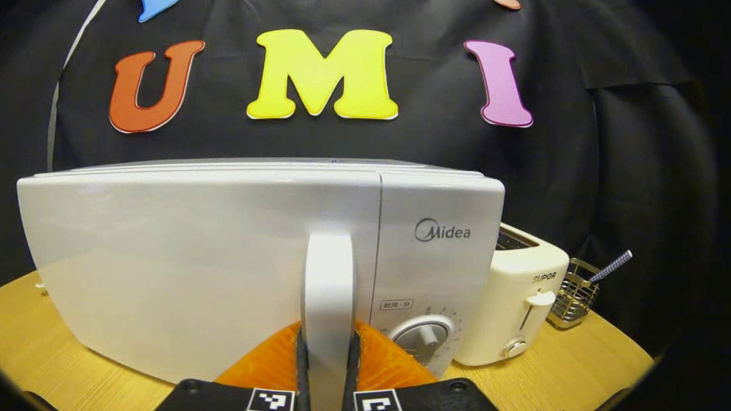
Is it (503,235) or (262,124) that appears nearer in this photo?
(503,235)

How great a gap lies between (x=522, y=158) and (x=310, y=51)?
57.3 centimetres

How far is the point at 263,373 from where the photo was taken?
80 mm

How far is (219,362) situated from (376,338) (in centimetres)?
11.3

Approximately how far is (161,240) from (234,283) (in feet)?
0.16

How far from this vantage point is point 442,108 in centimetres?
53.1

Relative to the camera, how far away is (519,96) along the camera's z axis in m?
0.54

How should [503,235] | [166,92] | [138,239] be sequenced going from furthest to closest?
[166,92]
[503,235]
[138,239]

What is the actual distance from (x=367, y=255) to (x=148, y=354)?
0.20 meters

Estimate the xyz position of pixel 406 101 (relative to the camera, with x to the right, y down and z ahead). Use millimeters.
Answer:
(94, -254, 530)

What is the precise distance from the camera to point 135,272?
11.0 centimetres

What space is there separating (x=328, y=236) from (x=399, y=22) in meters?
0.67

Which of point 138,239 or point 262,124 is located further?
point 262,124

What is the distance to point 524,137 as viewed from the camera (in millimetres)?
553

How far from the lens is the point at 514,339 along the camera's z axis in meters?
0.21

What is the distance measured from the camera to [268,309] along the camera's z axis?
0.409 feet

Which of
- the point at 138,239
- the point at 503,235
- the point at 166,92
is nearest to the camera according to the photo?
the point at 138,239

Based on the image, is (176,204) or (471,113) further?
(471,113)

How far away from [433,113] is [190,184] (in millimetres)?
530

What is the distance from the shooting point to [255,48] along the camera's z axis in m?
0.48

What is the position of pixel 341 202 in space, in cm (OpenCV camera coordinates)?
(-1.1, -0.1, 12.1)

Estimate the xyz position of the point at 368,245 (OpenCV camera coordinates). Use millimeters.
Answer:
(2, 22, 127)

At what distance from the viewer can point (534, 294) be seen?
0.20 m
